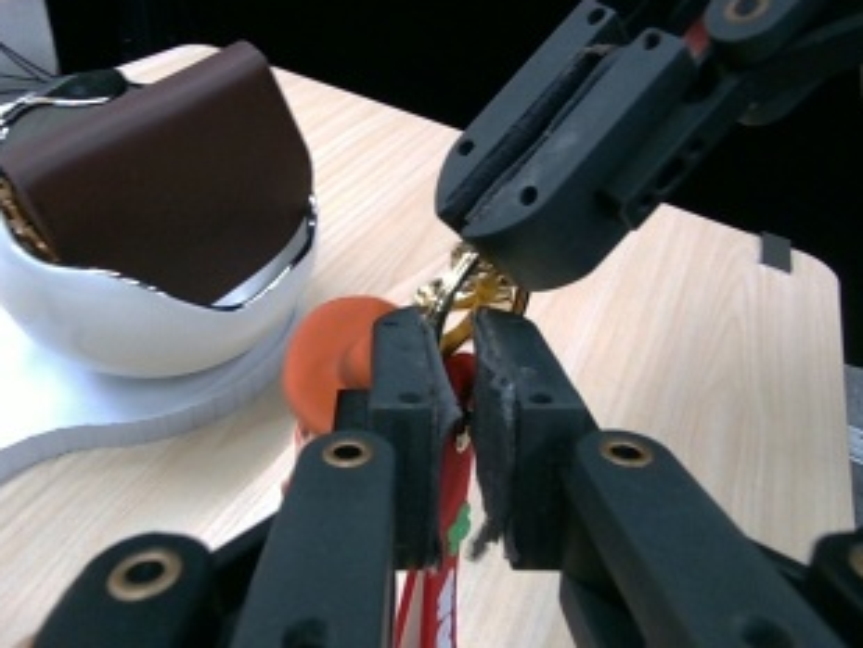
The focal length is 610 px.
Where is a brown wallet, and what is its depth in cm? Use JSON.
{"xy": [160, 182], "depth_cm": 21.4}
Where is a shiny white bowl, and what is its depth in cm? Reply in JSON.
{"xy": [123, 329], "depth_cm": 21.0}
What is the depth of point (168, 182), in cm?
21.6
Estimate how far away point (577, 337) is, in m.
0.34
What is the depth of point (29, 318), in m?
0.21
